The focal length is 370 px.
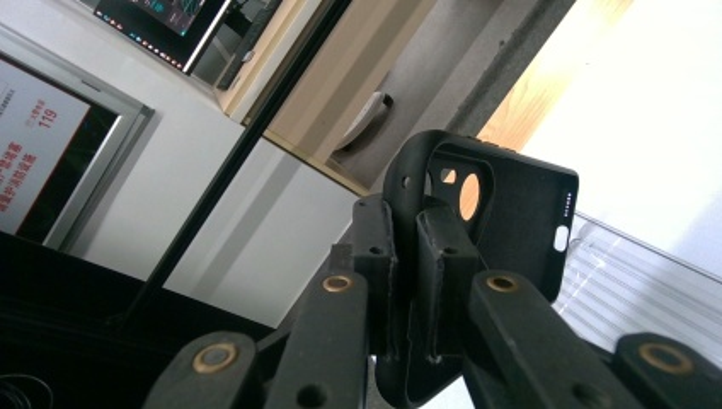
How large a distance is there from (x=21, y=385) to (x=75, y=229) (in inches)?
17.54

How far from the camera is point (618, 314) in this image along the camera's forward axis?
0.275m

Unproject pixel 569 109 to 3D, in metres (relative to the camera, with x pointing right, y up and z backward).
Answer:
(0.218, 0.099, -0.386)

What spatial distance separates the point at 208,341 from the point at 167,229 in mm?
1384

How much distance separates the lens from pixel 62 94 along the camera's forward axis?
3.339 ft

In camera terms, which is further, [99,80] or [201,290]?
[201,290]

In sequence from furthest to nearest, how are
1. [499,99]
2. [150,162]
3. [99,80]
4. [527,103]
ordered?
[499,99], [150,162], [99,80], [527,103]

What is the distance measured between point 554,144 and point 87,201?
1.304 metres

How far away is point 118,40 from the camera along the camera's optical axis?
116.9 cm

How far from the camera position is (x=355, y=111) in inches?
56.45

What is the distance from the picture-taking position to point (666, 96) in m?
0.320

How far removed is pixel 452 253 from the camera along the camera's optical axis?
80 mm

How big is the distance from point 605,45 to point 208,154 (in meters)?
1.146

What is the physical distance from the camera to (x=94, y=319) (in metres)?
1.057

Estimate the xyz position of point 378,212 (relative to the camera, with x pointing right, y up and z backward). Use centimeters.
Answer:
(0.5, -0.2, -10.1)

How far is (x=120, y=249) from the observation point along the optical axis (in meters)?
1.247

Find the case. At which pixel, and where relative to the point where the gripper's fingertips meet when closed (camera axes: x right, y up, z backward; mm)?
[511,222], offset (54, 0, -44)

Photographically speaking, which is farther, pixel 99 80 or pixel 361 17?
pixel 361 17
